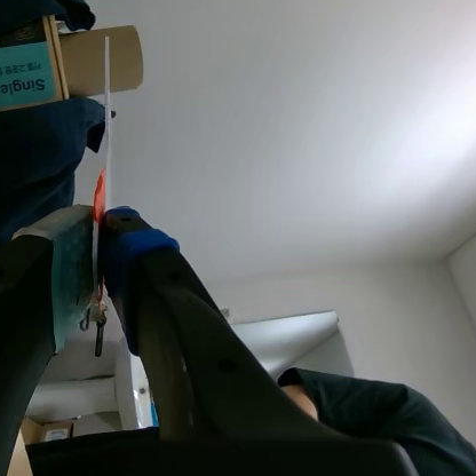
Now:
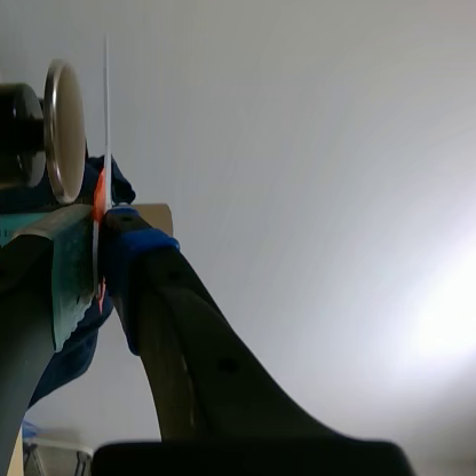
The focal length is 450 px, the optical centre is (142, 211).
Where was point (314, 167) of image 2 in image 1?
out of view
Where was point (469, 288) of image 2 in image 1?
[467, 98]
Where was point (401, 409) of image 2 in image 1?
[383, 220]
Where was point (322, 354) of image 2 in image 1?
[310, 177]
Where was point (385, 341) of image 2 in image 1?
[373, 159]
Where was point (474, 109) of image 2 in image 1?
out of view
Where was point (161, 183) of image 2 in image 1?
[132, 5]
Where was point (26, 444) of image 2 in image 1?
hidden
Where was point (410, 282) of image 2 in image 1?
[405, 96]
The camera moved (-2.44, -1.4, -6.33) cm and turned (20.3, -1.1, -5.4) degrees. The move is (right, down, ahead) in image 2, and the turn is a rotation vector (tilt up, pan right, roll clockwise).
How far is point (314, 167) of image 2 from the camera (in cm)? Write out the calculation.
In image 1: out of view, so can't triangulate
Depth by eye ≈ 107.9 cm
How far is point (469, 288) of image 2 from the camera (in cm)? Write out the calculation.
In image 1: (467, 98)
Lens distortion: too large to triangulate
Depth by eye ≈ 132.4 cm
